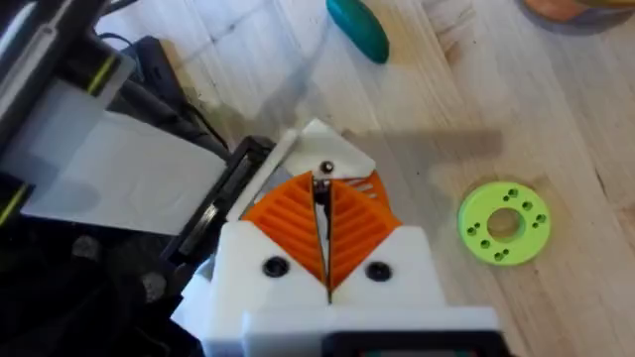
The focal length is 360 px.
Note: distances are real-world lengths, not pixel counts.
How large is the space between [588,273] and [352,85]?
0.326 m

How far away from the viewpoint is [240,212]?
23.0cm

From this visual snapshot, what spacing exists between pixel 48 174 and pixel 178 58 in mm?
316

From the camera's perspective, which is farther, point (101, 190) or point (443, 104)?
point (443, 104)

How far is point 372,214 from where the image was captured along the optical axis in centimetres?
17.1

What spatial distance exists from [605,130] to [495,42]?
0.476 feet

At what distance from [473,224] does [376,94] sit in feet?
0.573

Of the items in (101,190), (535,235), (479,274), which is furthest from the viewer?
(479,274)

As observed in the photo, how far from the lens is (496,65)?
0.384 metres

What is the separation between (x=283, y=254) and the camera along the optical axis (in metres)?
0.150

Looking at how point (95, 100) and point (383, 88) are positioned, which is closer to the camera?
point (95, 100)

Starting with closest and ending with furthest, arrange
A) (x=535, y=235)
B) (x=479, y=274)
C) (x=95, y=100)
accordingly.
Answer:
(x=95, y=100) → (x=535, y=235) → (x=479, y=274)

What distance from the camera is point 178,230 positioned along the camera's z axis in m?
0.225

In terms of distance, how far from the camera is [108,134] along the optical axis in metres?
0.169

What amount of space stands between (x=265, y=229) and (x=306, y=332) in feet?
0.206

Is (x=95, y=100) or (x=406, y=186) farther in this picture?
(x=406, y=186)

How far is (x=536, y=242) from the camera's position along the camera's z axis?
14.78 inches

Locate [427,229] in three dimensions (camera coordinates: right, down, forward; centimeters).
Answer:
(11.9, 6.4, 41.0)

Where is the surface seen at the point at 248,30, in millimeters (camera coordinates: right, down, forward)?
(-85, -166, 419)

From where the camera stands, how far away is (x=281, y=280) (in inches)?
5.41

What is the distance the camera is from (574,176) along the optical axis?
38.2cm

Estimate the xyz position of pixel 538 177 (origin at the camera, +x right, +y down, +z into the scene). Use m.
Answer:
(0.231, 0.004, 0.388)

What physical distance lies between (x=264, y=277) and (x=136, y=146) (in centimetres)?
10.0
